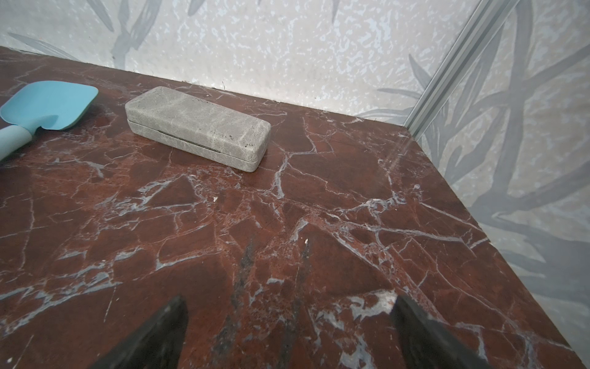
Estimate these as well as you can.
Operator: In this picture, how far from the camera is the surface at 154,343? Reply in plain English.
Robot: Maybe 71 millimetres.
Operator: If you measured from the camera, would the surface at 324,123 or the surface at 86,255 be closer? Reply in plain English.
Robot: That's the surface at 86,255.
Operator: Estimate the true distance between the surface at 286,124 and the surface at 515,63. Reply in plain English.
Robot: 351 millimetres
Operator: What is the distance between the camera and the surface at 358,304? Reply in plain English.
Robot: 177 millimetres.
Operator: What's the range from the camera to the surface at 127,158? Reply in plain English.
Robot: Close to 227 millimetres.
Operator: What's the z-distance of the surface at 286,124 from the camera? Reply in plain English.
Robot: 345 millimetres or so.
